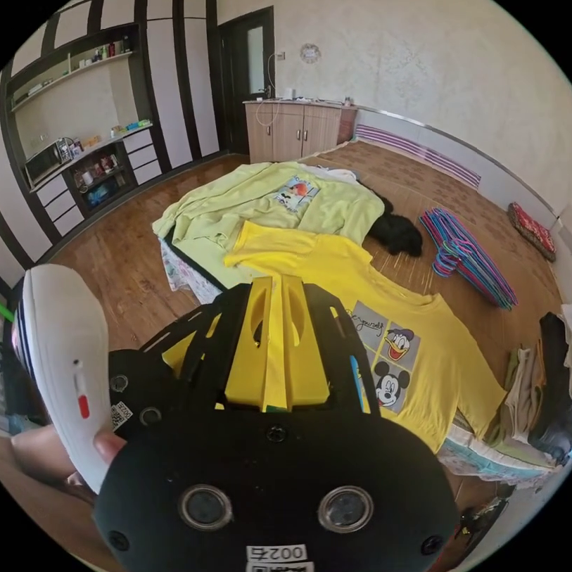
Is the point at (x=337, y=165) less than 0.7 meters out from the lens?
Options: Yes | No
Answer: No
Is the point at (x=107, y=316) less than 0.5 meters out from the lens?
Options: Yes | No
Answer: No
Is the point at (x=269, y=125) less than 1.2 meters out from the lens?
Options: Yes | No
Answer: No
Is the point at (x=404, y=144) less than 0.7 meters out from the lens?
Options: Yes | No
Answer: No
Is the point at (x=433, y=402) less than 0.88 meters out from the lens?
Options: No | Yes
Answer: Yes
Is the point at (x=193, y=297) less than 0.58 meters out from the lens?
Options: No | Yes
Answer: No
